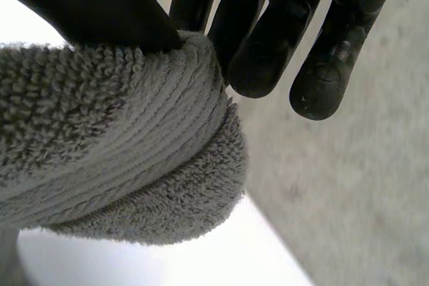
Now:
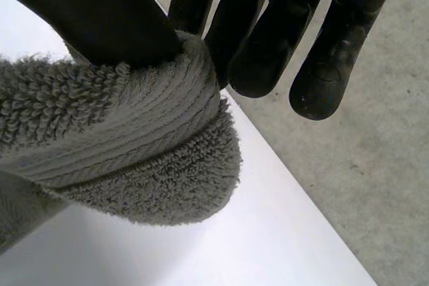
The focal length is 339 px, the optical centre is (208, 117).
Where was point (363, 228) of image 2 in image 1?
out of view
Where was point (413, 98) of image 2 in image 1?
out of view
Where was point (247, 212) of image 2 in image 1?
out of view
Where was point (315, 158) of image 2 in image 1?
[344, 271]
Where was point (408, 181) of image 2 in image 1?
out of view
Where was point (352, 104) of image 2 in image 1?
[387, 210]
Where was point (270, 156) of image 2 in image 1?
[291, 266]
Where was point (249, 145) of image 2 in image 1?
[268, 256]
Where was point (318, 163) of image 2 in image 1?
[349, 278]
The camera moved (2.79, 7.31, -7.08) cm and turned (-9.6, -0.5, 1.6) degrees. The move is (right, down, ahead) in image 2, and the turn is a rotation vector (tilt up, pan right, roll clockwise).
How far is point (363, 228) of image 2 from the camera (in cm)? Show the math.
Match in image 1: out of view, so can't triangulate
Estimated depth ≈ 63.9 cm
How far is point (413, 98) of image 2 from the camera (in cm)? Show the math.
Match in image 1: out of view, so can't triangulate
Estimated depth ≈ 57.6 cm
